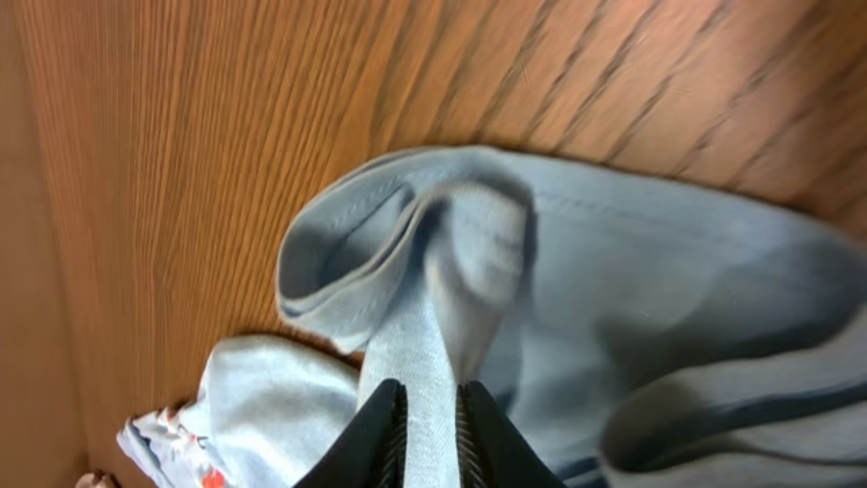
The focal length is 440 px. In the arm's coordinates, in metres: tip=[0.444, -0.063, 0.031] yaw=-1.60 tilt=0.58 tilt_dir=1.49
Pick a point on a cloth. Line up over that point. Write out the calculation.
Cloth: at (564, 279)
Where the gripper would land: (493, 333)
Gap right in the picture ≈ 0.015 m
Gap up in the picture ≈ 0.018 m
Picture right, in the arm's axes = (cos(yaw), sin(yaw)) = (cos(-1.60), sin(-1.60)) = (-0.029, -1.000)
Picture up, in the arm's axes = (-sin(yaw), cos(yaw)) = (1.000, -0.029)
Move = gap right * picture right + gap up * picture up = 0.015 * (-0.029, -1.000) + 0.018 * (1.000, -0.029) = (0.018, -0.016) m
Goal = tip + move = (0.444, -0.063) + (0.018, -0.016) = (0.462, -0.079) m
Distance to move = sqrt(0.018^2 + (-0.016)^2) = 0.024 m
Lined up already (within 0.02 m)? 0.024 >= 0.02, so no
